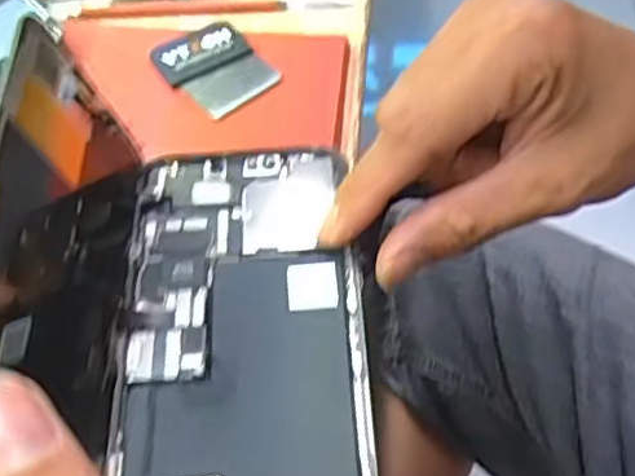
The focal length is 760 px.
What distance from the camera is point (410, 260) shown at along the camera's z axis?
24.9 centimetres

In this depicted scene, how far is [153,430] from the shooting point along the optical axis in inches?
8.76

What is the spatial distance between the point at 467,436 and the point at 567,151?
0.32 metres

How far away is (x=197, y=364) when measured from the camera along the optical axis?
0.23 meters

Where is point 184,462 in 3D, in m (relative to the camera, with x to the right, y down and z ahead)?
(-0.038, 0.064, 0.216)

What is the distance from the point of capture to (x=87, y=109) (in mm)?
241

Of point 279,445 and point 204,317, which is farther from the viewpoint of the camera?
point 204,317

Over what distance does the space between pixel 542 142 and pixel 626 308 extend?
255 millimetres

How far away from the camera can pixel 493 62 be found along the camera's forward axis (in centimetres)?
22.4

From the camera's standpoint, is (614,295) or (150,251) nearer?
(150,251)

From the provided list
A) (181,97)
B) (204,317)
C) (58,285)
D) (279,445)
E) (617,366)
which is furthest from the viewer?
(617,366)

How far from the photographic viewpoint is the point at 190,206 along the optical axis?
0.27 meters

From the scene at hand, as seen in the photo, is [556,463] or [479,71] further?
[556,463]

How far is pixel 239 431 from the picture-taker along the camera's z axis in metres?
0.22

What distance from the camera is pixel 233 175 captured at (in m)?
0.28

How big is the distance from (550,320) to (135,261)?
0.30 m

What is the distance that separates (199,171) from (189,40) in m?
0.08

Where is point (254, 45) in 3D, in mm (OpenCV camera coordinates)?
(-27, -82, 327)

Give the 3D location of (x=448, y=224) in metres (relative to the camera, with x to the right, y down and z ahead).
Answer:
(0.042, -0.004, 0.246)

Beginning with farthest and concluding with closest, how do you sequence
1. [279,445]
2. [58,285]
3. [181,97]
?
[181,97]
[58,285]
[279,445]

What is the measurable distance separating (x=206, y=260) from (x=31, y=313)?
7.2cm

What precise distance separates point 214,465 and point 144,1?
0.22 m

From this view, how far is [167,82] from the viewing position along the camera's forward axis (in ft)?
1.03
